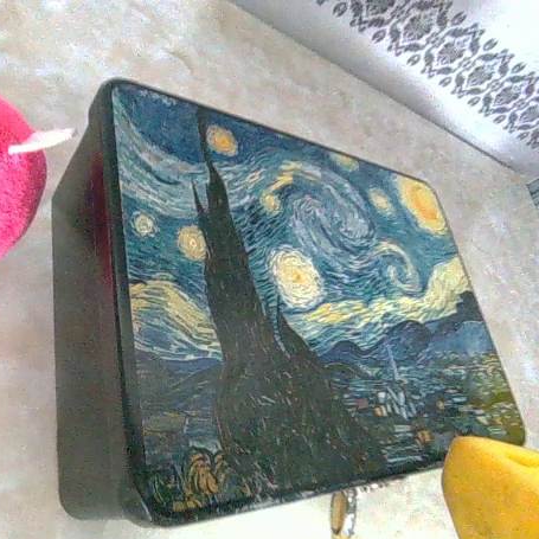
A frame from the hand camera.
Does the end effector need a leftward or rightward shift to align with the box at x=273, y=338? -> right
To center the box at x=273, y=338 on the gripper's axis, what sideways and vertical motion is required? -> right by 1.0 inches, down by 1.2 inches
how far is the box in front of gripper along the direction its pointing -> 3.6 inches
